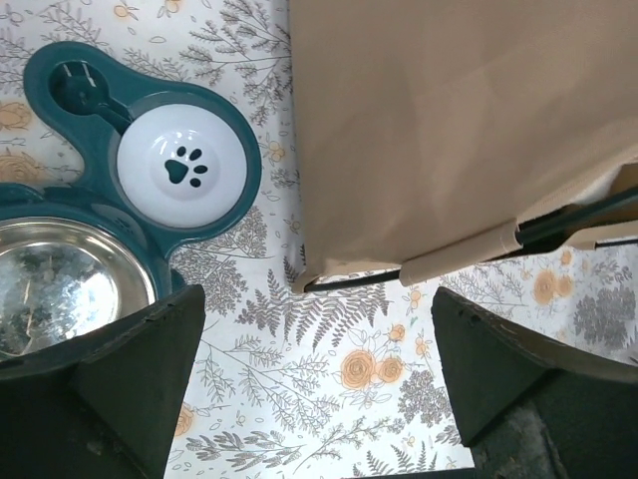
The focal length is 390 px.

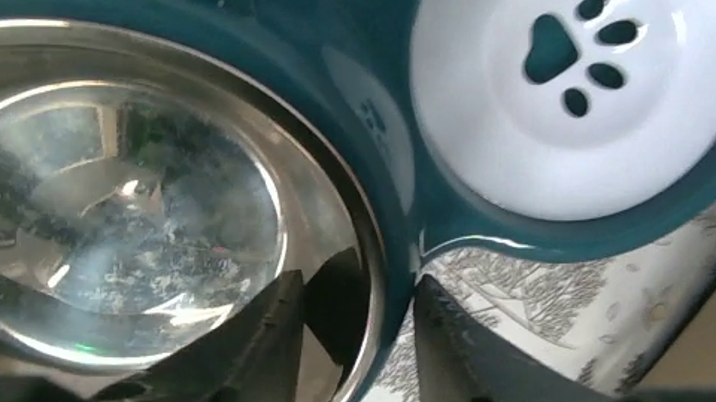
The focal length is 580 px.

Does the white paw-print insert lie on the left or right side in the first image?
Left.
